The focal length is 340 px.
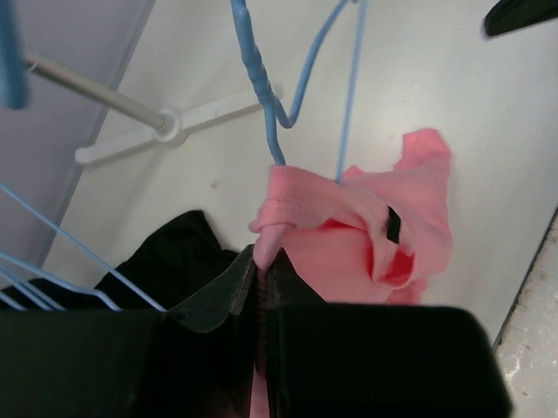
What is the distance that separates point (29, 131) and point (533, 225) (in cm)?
74.1

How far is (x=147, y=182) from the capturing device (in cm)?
58.1

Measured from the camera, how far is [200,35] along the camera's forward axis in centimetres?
58.0

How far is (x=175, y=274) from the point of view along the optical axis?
53.6cm

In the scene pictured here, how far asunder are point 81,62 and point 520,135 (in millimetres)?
676

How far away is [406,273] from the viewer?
0.261 m

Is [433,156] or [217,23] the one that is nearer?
[433,156]

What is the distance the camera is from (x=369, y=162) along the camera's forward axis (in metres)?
0.482

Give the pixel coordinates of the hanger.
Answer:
[260,87]

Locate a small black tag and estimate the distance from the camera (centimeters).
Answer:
(392, 225), 20.9 centimeters

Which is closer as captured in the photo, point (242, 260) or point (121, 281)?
point (242, 260)

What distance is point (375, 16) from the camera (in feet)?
1.638

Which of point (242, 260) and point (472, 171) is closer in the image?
point (242, 260)

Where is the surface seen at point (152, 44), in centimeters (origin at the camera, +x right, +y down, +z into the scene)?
(-22.2, -30.5, 60.7)

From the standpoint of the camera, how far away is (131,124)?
23.73 inches

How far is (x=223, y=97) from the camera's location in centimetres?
55.6

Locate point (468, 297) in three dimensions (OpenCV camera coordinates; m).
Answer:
(0.247, 0.106, 0.432)

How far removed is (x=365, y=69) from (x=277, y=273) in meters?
0.470

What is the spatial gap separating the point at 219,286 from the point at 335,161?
42.4cm
